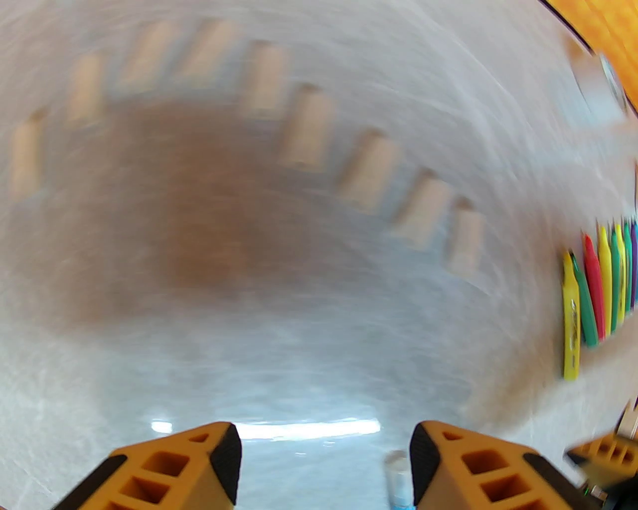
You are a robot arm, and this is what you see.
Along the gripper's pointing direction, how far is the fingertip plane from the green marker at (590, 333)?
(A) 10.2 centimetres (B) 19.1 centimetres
A
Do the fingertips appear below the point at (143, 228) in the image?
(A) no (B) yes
B
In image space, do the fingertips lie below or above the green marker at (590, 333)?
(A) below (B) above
A
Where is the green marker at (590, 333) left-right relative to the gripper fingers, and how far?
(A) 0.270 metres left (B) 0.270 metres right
B
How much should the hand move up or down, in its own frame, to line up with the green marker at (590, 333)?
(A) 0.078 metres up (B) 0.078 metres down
B
